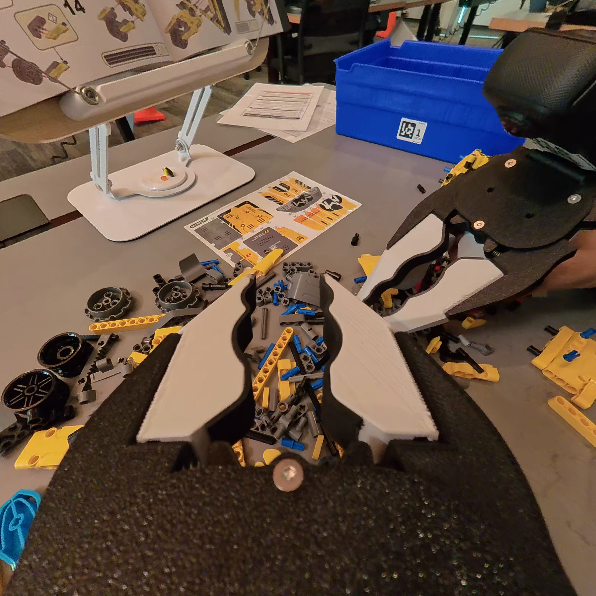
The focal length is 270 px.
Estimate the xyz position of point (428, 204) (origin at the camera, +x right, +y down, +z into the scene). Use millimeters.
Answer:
(99, -71, 209)

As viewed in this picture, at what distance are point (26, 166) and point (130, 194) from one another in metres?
2.52

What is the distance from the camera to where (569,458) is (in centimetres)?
17.9

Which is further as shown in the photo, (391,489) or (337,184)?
(337,184)

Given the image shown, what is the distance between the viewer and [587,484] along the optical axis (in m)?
0.17

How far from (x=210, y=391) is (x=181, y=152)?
46.2cm

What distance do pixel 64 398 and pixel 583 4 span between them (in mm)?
1834

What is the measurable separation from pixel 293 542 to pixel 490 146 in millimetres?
509

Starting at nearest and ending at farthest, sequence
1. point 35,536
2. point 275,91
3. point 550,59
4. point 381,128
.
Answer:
point 35,536 < point 550,59 < point 381,128 < point 275,91

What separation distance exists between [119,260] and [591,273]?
0.41 metres

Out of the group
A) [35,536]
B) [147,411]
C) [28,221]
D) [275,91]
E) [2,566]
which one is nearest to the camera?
[35,536]

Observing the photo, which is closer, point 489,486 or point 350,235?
point 489,486

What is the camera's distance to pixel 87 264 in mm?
283

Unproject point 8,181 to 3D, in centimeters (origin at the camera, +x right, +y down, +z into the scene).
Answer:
(-43.2, -17.3, 38.8)

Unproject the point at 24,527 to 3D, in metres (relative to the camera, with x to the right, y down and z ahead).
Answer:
(-0.151, 0.126, 0.139)

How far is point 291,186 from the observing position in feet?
1.27

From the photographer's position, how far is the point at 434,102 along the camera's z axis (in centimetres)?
39.0

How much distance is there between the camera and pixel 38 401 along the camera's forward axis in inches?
6.71

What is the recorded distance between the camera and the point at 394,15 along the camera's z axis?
2.83m

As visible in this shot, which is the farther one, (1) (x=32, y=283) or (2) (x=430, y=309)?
(1) (x=32, y=283)

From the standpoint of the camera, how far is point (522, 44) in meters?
0.11

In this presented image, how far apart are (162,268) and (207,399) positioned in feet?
0.82

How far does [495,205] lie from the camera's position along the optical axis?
0.582 ft
